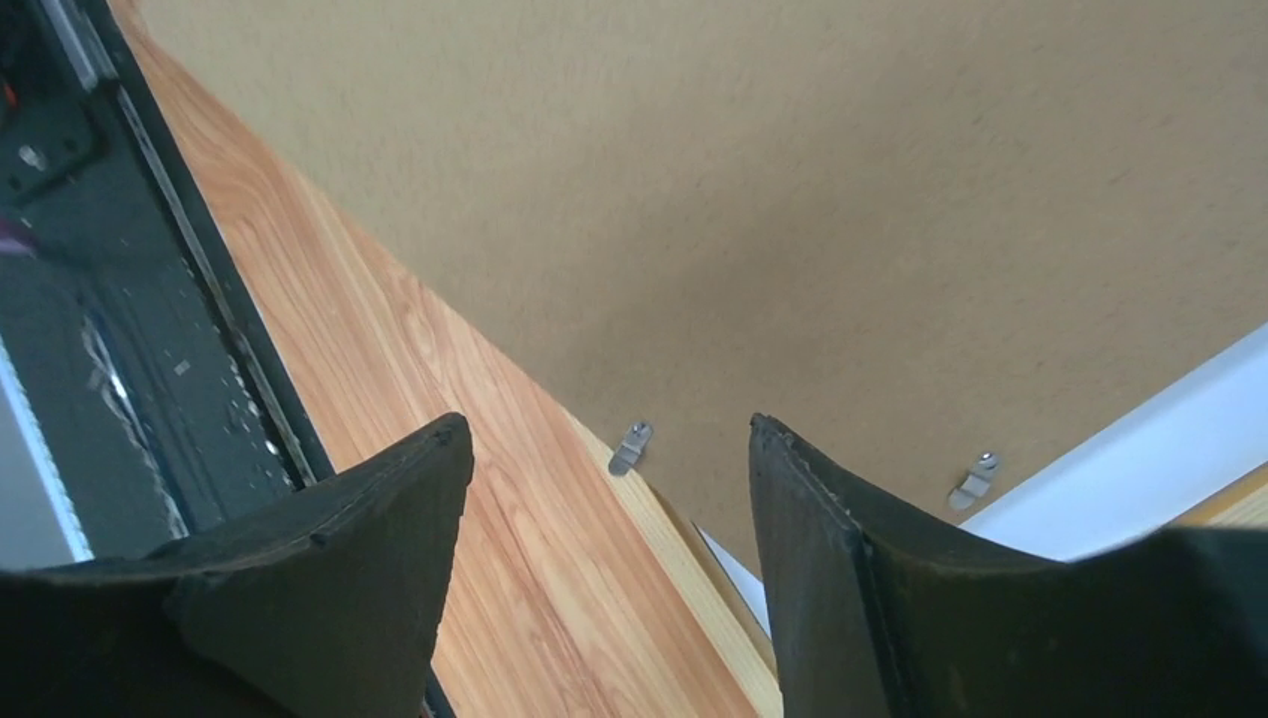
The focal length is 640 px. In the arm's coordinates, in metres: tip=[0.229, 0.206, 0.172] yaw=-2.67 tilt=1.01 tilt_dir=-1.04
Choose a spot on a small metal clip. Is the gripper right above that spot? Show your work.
Small metal clip: at (636, 440)
Spot straight below the gripper: (637, 434)
Offset right in the image: about -0.001 m
Offset up in the image: about -0.003 m
Image right, in the arm's axes = (cos(yaw), sin(yaw)) = (cos(-2.67), sin(-2.67)) = (-0.891, -0.454)
Image up, in the arm's axes = (-sin(yaw), cos(yaw)) = (0.454, -0.891)
Move = offset right * image right + offset up * image up = -0.001 * (-0.891, -0.454) + (-0.003) * (0.454, -0.891) = (0.000, 0.003) m
Target = tip + move = (0.229, 0.206) + (0.000, 0.003) = (0.229, 0.209) m
Distance to move = sqrt(0.000^2 + 0.003^2) = 0.003 m
Lined up (within 0.02 m)? 0.003 < 0.02, so yes
